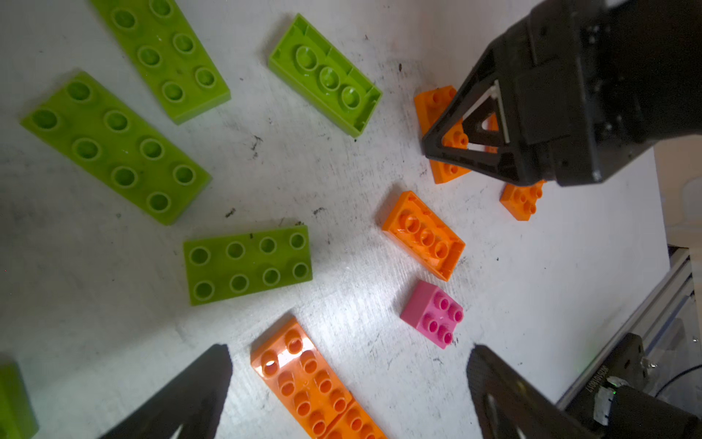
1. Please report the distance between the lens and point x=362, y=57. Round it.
about 16 centimetres
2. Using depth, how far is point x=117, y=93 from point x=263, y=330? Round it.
about 13 centimetres
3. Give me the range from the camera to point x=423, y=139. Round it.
about 18 centimetres
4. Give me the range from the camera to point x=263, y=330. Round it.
about 14 centimetres
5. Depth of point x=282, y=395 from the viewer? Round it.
about 13 centimetres
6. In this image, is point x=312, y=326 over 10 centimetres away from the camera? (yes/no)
yes
